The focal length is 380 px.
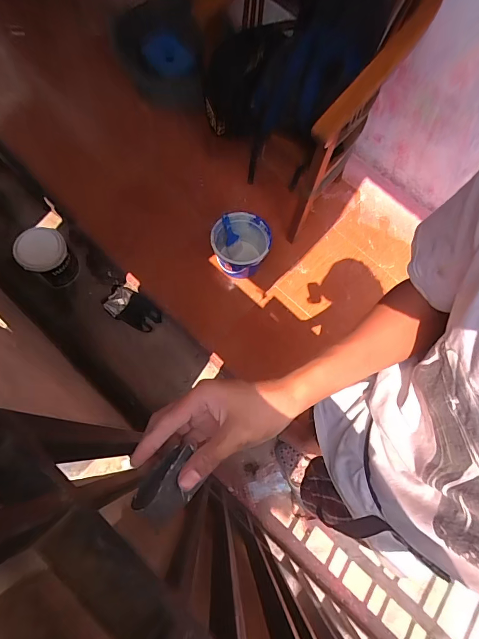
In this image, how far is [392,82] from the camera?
1444 millimetres

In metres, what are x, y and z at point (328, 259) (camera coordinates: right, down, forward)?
(0.404, -0.268, 1.708)

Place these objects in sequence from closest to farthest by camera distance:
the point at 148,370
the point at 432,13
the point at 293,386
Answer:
the point at 293,386 < the point at 432,13 < the point at 148,370

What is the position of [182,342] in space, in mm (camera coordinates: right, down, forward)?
(-247, 99, 1642)

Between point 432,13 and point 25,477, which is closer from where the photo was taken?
point 25,477

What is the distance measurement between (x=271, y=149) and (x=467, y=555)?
1.361 metres

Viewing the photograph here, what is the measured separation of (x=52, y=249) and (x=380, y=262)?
4.624ft

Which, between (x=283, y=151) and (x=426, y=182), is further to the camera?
(x=426, y=182)

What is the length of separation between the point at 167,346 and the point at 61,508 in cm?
138.2

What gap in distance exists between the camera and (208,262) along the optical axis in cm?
170.5

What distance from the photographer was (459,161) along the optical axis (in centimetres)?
158.5

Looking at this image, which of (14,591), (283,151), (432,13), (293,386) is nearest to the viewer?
(14,591)

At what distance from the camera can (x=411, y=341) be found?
0.419 meters

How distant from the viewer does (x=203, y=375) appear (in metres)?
1.605

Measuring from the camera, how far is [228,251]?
5.452 ft

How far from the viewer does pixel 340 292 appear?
167.5cm

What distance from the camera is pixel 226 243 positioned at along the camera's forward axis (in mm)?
1619

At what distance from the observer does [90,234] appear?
175.1 centimetres

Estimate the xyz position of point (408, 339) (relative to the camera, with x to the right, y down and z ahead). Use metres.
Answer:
(0.189, 0.023, 0.418)

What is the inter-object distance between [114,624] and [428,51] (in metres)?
1.704

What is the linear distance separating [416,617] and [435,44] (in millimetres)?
2021

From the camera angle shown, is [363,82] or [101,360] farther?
[101,360]

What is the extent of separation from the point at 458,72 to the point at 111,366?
1.670m
